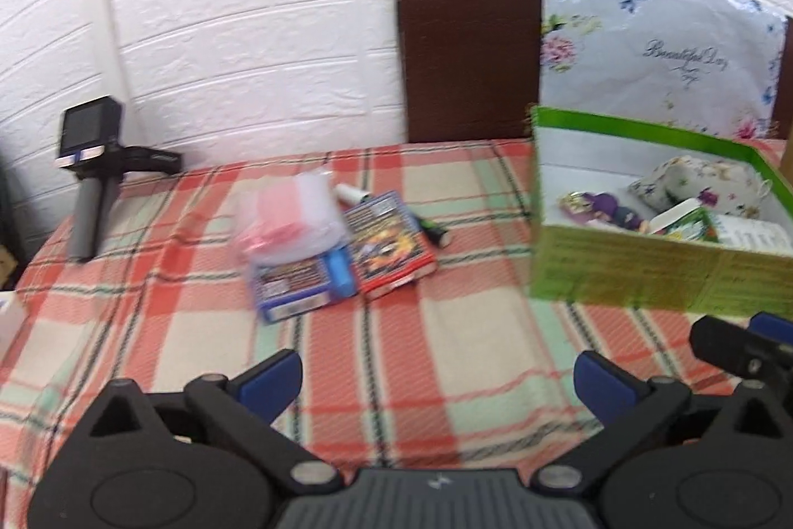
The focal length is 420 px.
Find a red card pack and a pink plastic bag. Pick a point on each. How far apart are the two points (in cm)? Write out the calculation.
Red card pack: pixel (388, 244), depth ≈ 31.0 cm
Pink plastic bag: pixel (285, 220), depth ≈ 29.3 cm
Offset in the image plane ≈ 7.8 cm
Depth offset = 31.0 − 29.3 = 1.7 cm
Distance = √(offset in the image plane² + depth offset²) = √(7.8² + 1.7²) = 8.0 cm
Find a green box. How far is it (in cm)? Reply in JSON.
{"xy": [670, 276], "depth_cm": 25.6}
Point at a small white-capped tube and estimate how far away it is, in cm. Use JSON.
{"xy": [350, 194], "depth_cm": 38.5}
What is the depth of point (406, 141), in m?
0.52
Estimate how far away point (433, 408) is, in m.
0.23
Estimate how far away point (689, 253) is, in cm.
24.0
